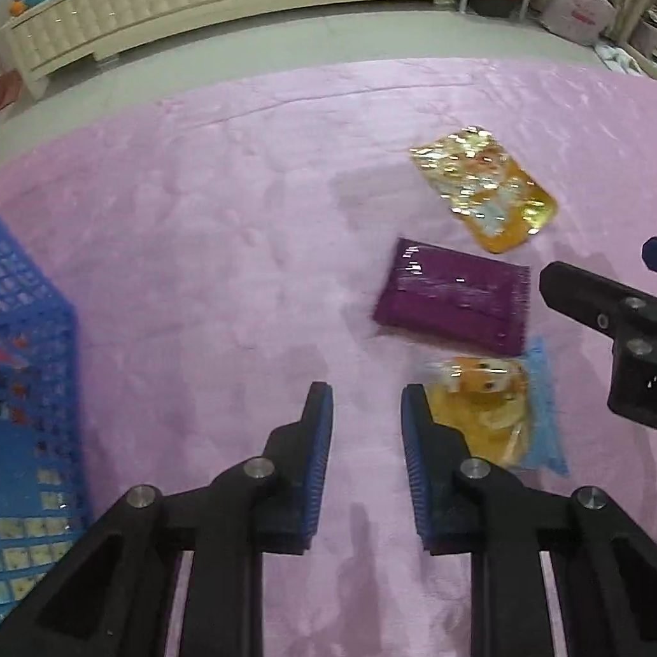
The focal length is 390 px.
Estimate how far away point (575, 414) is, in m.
0.178
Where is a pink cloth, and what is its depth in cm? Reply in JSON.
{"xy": [205, 221], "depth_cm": 22.0}
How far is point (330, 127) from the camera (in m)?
0.259
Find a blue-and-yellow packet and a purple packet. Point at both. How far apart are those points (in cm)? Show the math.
Blue-and-yellow packet: pixel (511, 412), depth ~ 16.7 cm
Purple packet: pixel (454, 304), depth ~ 19.0 cm
Offset across the image ~ 5.6 cm
Depth offset = 19.0 - 16.7 = 2.3 cm
Straight-line distance = sqrt(offset across the image**2 + depth offset**2) = sqrt(5.6**2 + 2.3**2) = 6.1 cm
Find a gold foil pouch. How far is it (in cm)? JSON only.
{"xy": [486, 193], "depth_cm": 23.4}
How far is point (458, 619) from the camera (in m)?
0.131
